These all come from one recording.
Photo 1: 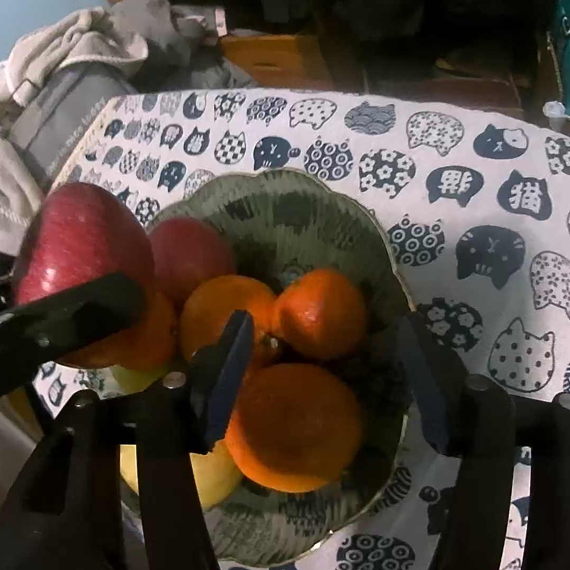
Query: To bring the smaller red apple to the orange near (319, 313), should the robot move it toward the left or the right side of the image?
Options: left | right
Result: right
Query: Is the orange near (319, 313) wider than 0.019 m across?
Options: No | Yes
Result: Yes
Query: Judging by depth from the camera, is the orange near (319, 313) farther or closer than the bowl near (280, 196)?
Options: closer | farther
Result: closer
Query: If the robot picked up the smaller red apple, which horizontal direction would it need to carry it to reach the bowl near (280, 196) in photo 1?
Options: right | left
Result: right
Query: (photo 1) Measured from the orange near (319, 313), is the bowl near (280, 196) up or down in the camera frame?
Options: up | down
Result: up
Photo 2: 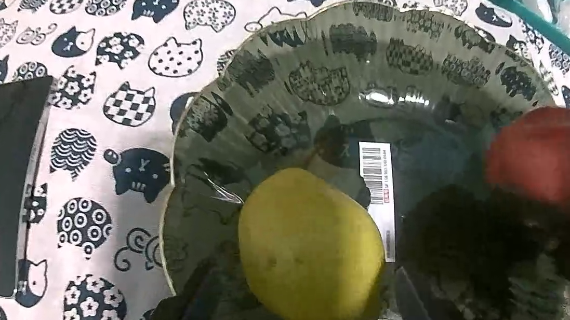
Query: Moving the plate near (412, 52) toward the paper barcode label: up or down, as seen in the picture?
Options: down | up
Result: down
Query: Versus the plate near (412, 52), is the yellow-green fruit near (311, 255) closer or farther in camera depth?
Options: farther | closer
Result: closer
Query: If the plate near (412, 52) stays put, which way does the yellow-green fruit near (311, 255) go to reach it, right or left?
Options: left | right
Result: right
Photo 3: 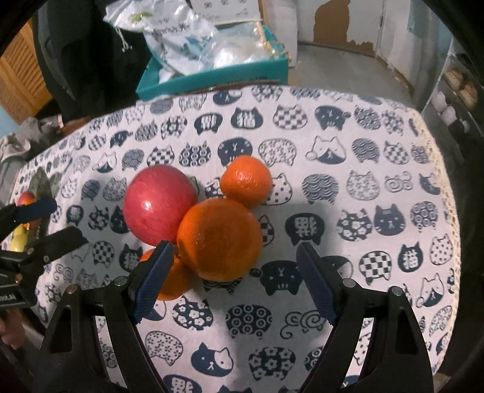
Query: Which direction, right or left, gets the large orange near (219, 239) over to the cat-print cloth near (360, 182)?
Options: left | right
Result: right
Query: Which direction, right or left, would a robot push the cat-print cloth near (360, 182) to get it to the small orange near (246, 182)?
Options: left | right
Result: left
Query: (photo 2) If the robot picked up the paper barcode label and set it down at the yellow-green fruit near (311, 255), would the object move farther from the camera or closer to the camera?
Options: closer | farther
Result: closer
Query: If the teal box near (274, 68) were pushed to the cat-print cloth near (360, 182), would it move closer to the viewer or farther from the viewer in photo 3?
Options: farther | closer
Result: closer
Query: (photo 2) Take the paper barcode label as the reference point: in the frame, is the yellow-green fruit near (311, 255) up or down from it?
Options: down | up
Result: down
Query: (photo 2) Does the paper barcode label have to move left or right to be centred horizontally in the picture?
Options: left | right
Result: left
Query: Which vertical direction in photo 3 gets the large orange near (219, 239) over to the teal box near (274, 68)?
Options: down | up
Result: up
